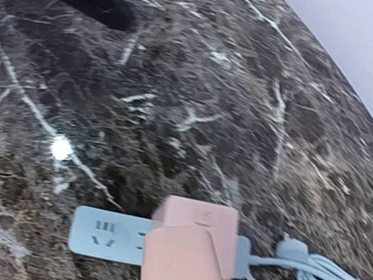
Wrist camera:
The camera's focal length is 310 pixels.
[request] What is the depth value of the blue power strip located at (98, 236)? Roughly is fine.
[reply] ~26 centimeters
[request] how far away is point (159, 255) from the camera in this shot
Roughly is fine.
[reply] ~10 centimeters
[request] Which is nearer to the camera, would you say: point (157, 37) or point (175, 252)?
[reply] point (175, 252)
